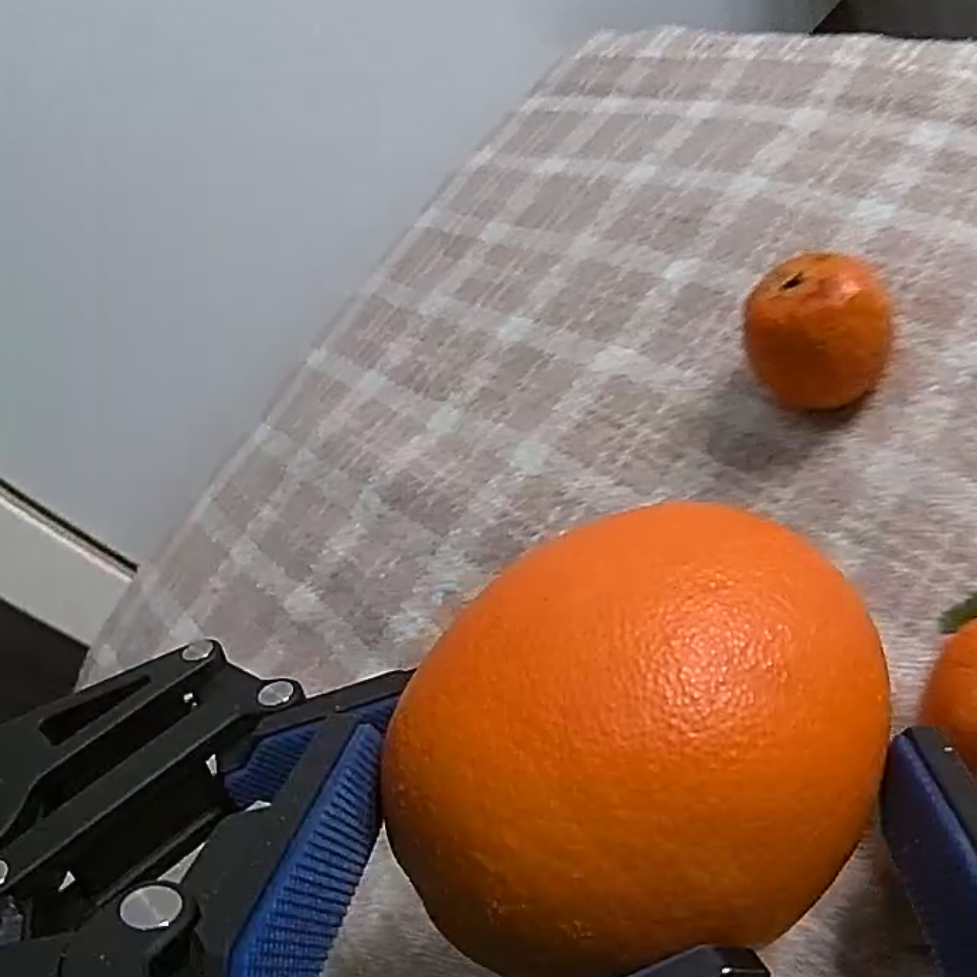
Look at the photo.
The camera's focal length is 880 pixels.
- Which object would measure longer with a ruler, the big orange located at (640, 734) or the small mandarin?
- the big orange
- To put the small mandarin where the big orange located at (640, 734) is, should it go right or left in the photo?
- left
- Okay, so there's the big orange located at (640, 734). Is the small mandarin farther from the camera than that, or closer?
- farther
- Answer down or up: on screen, which way is the small mandarin from the big orange located at (640, 734)?
- up
